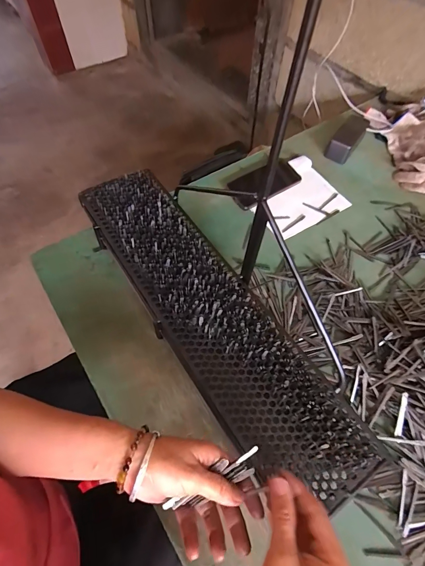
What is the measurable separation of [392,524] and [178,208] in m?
0.552

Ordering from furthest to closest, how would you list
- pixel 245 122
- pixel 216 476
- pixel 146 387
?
pixel 245 122, pixel 146 387, pixel 216 476

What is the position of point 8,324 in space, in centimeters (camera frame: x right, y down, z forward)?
(-77.5, 15.6, 118.6)

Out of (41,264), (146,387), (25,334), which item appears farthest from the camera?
(25,334)

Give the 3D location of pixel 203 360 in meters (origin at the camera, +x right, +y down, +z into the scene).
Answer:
(-0.012, 0.104, 0.420)

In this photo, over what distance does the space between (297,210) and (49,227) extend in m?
1.135

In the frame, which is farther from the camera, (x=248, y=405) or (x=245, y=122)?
(x=245, y=122)

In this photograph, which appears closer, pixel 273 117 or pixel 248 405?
pixel 248 405

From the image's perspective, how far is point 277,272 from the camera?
1.908 feet

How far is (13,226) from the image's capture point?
140.5 centimetres

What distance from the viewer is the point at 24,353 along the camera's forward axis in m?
1.166

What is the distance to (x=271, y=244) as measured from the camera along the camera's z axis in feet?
1.989

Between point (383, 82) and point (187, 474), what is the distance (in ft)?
3.783

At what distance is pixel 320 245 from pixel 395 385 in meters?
0.285

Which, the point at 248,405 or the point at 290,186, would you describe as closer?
the point at 248,405

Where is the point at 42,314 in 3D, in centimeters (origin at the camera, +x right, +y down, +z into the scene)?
(-63.6, 11.7, 116.9)

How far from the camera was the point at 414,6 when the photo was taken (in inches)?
31.43

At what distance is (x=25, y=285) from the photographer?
1.237 metres

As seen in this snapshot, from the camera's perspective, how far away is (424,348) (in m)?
0.480

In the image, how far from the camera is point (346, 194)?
2.319ft

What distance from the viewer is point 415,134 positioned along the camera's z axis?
75.5 cm

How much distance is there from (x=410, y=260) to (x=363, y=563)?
48.5cm

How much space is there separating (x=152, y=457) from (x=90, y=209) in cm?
43.8
